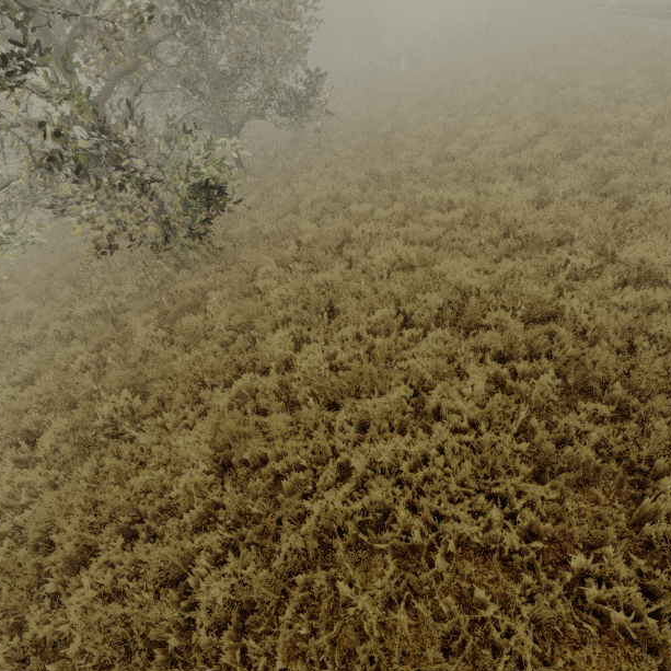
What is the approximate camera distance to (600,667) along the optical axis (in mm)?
2870

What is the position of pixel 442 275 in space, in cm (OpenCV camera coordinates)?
(204, -115, 665)

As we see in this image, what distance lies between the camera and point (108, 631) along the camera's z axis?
3.66 m

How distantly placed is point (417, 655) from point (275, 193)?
12.8 m

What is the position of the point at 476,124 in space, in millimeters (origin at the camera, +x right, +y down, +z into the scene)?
(5563, -8322, 13746)

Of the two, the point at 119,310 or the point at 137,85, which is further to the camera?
the point at 137,85

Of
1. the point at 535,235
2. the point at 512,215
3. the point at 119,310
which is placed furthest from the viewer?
the point at 119,310

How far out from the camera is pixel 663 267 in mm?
5373

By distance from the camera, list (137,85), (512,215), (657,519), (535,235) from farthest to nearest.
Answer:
(137,85) → (512,215) → (535,235) → (657,519)

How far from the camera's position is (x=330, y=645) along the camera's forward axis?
10.5 ft

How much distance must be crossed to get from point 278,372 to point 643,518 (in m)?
4.95

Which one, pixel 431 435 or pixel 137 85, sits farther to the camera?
pixel 137 85

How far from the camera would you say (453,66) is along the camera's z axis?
84.7 ft

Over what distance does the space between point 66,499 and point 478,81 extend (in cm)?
2586

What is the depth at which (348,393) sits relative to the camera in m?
5.35

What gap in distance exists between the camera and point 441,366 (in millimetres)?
4905

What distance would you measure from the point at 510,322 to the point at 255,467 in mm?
4113

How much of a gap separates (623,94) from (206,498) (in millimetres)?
17608

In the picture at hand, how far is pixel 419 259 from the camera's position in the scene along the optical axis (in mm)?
7015

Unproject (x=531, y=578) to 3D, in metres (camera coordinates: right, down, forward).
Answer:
(1.78, 2.21, 3.21)

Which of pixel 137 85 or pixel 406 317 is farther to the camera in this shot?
pixel 137 85

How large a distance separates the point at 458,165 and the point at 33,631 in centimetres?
1252

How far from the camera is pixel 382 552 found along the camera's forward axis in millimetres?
3797
